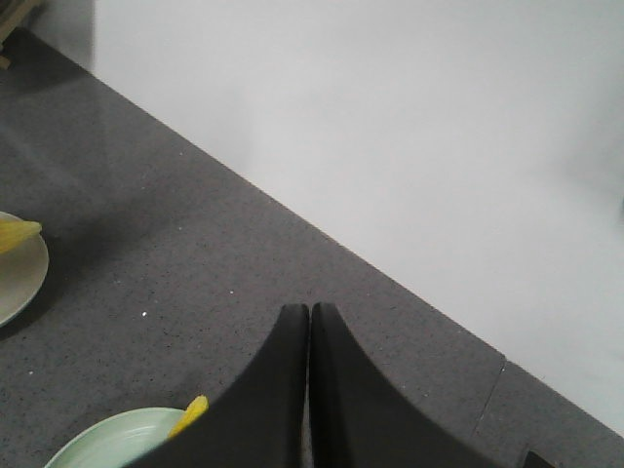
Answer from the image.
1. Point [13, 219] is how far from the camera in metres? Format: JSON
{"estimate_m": 0.595}
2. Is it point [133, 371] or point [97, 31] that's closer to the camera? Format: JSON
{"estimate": "point [133, 371]"}
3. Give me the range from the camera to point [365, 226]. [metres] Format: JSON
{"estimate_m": 0.670}
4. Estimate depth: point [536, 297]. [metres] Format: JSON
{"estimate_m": 0.564}
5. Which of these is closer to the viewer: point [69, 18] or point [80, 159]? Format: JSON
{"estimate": "point [80, 159]"}
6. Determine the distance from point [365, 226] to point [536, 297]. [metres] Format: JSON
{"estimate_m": 0.228}
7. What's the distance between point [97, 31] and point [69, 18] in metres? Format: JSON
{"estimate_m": 0.078}
